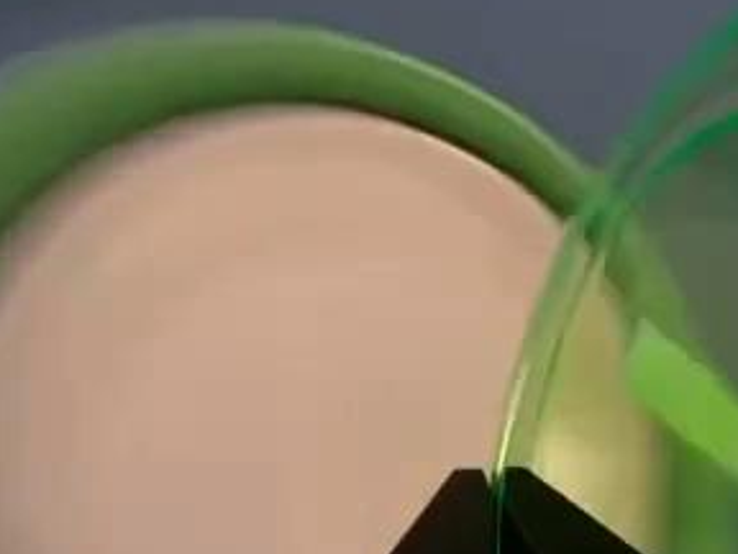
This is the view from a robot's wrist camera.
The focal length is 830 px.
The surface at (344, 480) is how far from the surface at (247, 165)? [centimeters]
about 9.6 cm
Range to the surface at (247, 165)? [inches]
about 9.3 in
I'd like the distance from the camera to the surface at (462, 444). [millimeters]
about 250 mm
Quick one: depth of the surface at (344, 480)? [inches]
about 9.7 in
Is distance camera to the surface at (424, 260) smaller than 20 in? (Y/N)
Y
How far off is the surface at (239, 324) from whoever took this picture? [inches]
about 9.5 in
